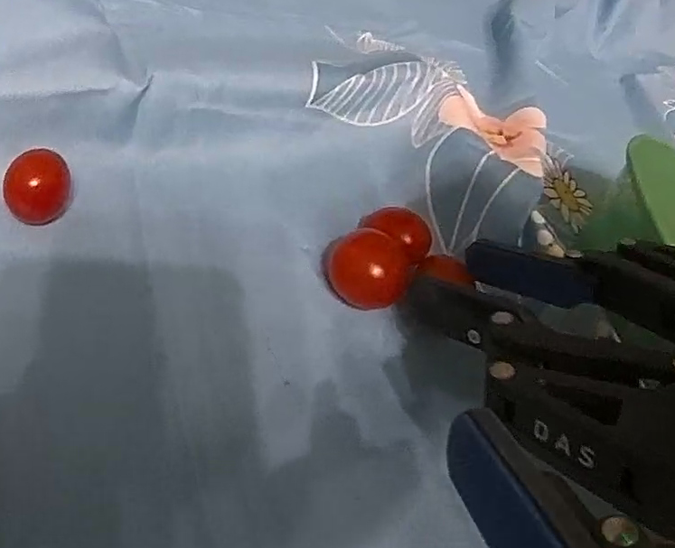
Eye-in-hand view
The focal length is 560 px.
The scene depth at the spot at pixel (318, 433) is 188 mm.
Between the spot at pixel (102, 217) and the spot at pixel (384, 72), the greater distance from the camera belongs to the spot at pixel (384, 72).
In this image, the depth of the spot at pixel (19, 312) is roughly 163 mm.
The spot at pixel (317, 357) lies at roughly 205 mm from the camera.
The spot at pixel (205, 106) lies at roughly 229 mm from the camera.
The depth of the spot at pixel (334, 280) is 217 mm.
